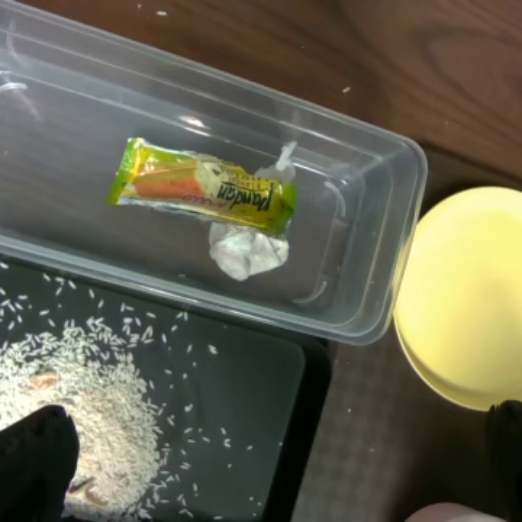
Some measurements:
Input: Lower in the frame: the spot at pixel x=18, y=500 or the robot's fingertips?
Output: the spot at pixel x=18, y=500
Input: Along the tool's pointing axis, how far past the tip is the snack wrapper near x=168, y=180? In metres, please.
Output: 0.260
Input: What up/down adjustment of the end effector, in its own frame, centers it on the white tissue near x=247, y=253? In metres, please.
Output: 0.072 down
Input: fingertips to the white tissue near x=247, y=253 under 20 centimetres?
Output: nope
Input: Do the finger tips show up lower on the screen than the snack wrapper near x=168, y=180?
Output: yep
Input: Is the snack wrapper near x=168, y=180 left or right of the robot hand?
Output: left
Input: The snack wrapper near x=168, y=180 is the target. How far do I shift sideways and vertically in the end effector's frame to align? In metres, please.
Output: 0.078 left; 0.025 down
